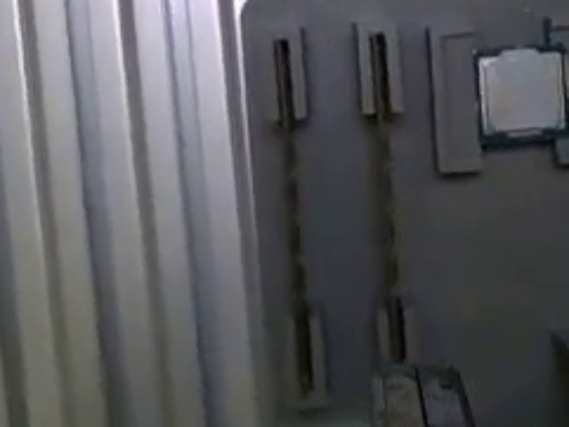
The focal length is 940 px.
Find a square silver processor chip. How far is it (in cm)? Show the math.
Location: (522, 81)
Edge pixels: (522, 48), (522, 140)
Span in pixels = 140 - 48 = 92 px
Physical span ~ 3.6 cm
Depth = focal length * physical span / span in pixels = 940 * 3.6 / 92 = 36.8 cm
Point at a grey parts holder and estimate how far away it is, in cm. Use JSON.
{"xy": [466, 140], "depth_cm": 36.1}
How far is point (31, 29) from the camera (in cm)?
37.3
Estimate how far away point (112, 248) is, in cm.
37.7
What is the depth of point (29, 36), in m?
0.37
